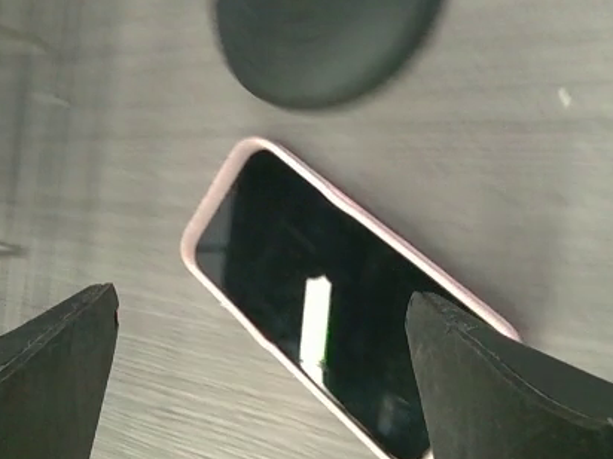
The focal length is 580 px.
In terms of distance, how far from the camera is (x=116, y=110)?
323 millimetres

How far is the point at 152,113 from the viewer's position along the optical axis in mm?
311

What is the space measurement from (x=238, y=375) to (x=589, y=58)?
20.1 centimetres

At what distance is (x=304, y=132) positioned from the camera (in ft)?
0.88

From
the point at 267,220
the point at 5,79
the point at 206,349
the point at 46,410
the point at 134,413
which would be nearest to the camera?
the point at 46,410

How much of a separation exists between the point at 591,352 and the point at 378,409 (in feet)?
0.27

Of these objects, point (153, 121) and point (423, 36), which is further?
point (153, 121)

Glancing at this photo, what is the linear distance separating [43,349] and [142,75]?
24.3 cm

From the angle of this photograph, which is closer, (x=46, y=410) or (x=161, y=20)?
(x=46, y=410)

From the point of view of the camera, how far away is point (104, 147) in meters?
0.33

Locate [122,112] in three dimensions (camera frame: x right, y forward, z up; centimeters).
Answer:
(-10.3, 32.1, 6.6)

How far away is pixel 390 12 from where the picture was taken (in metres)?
0.23

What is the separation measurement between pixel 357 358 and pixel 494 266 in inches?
2.62

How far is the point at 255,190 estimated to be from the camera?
0.27 metres

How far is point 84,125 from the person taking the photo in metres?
0.34

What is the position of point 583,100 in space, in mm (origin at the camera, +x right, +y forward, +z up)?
(100, 216, 47)

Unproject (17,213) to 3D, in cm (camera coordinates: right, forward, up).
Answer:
(-18.6, 36.2, 1.1)

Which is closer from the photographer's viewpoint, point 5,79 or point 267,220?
point 267,220

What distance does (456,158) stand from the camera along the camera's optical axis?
9.32 inches

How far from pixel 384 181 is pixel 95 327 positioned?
0.15m

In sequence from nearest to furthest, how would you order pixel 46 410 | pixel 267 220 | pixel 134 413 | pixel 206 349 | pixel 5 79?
pixel 46 410
pixel 267 220
pixel 206 349
pixel 134 413
pixel 5 79

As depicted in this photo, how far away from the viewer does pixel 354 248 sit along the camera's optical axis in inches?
9.67

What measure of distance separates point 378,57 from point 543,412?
0.612ft
